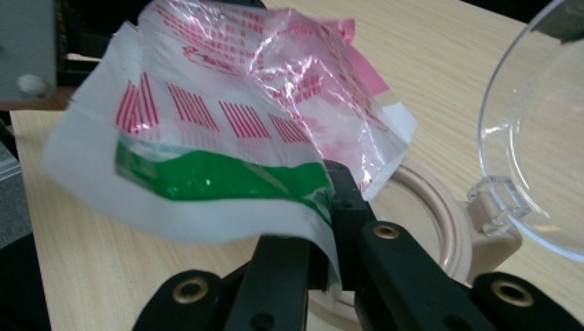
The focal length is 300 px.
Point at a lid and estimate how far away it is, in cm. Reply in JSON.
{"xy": [532, 112], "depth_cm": 11.3}
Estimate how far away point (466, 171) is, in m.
0.251
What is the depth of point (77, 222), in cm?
23.4
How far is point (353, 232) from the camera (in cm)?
7.8
